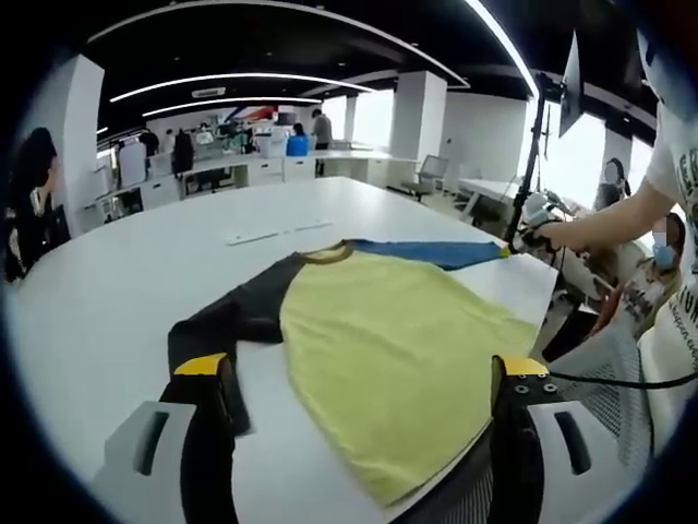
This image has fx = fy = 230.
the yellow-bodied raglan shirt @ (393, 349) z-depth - 0.279 m
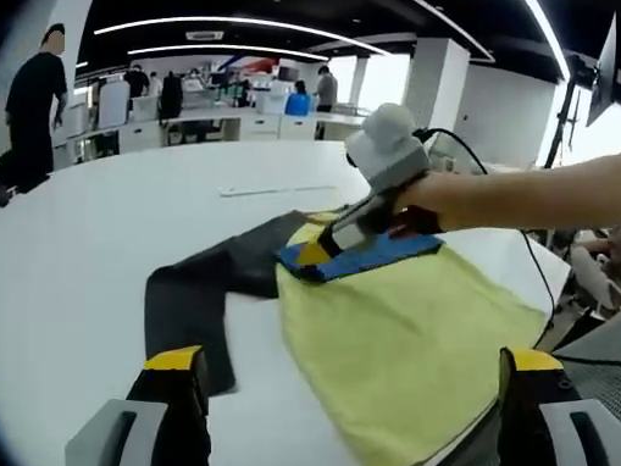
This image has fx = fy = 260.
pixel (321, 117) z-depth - 2.800 m
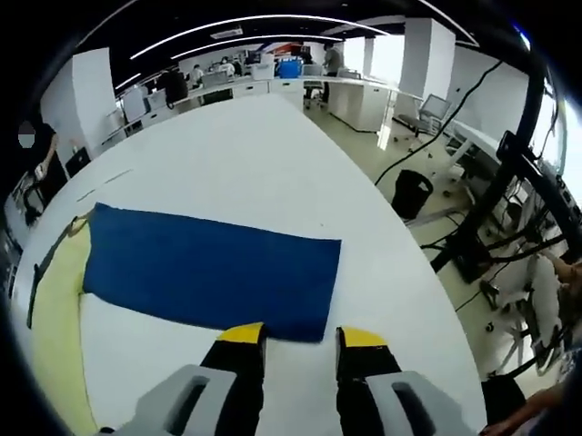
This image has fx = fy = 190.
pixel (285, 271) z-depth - 0.157 m
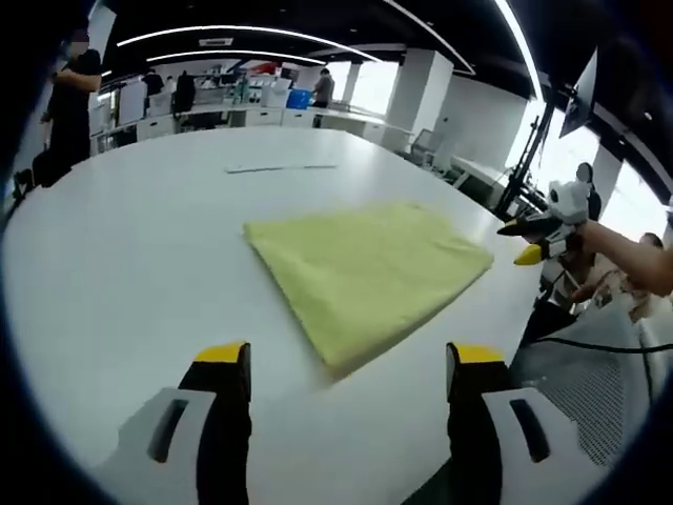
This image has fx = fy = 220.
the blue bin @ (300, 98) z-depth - 2.145 m
